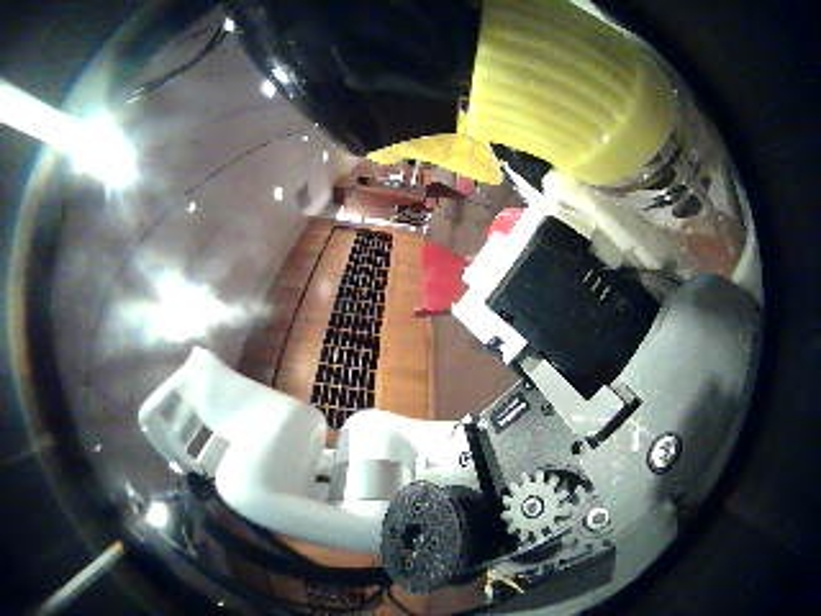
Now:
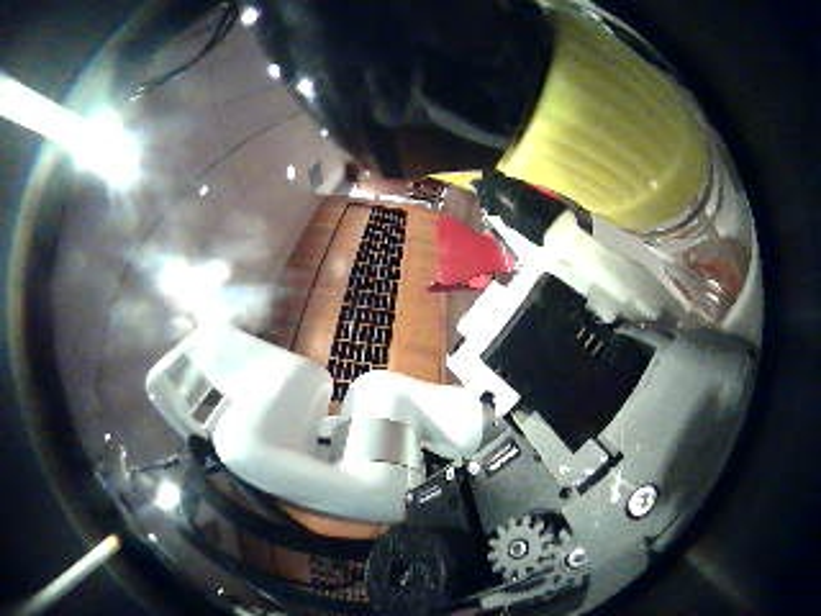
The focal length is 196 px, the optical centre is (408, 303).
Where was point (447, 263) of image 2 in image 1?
[432, 287]
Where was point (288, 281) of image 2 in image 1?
[274, 301]
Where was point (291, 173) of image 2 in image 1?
[278, 193]
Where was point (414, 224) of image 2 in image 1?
[399, 247]
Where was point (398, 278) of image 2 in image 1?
[383, 302]
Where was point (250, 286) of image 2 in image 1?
[234, 306]
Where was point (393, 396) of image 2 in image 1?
[386, 434]
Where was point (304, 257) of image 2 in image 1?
[289, 279]
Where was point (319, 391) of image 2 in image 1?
[314, 428]
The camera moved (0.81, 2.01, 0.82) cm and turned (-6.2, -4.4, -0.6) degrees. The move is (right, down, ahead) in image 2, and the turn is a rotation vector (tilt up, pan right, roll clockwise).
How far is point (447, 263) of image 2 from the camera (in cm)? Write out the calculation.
Same point in image 1: (432, 287)
Lens distortion: small
Without the rotation = (432, 287) rotated by (6.2, 4.4, 0.6) degrees = (448, 265)
Parallax in y = 265 - 263 = 2 px, too small to triangulate
Estimated depth ≈ 91.8 cm
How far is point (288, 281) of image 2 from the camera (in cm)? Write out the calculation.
Same point in image 1: (274, 301)
Lens distortion: too large to triangulate
Estimated depth ≈ 246.9 cm
